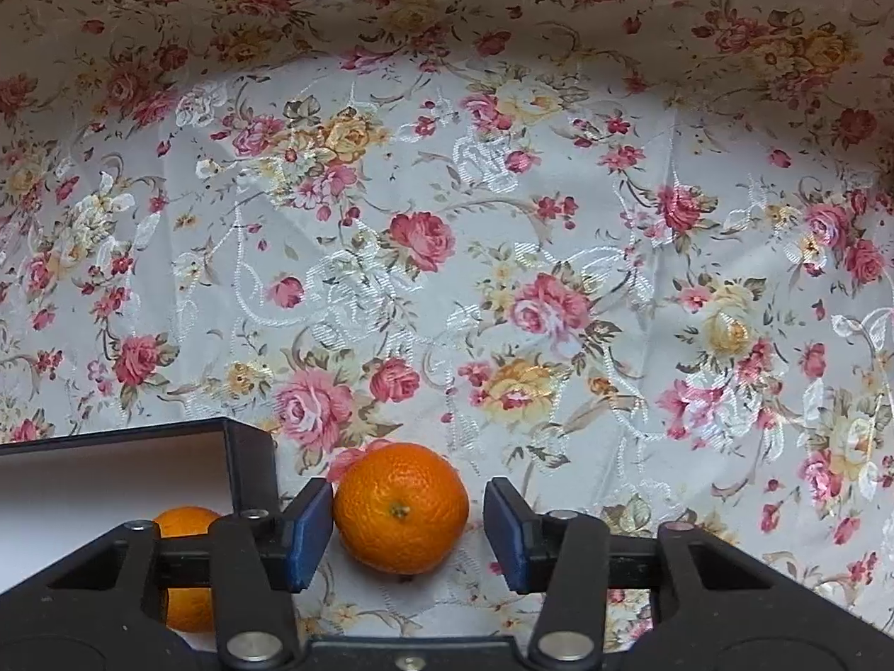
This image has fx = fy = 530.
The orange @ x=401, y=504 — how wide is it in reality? 38 millimetres
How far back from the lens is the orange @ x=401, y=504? 145 millimetres
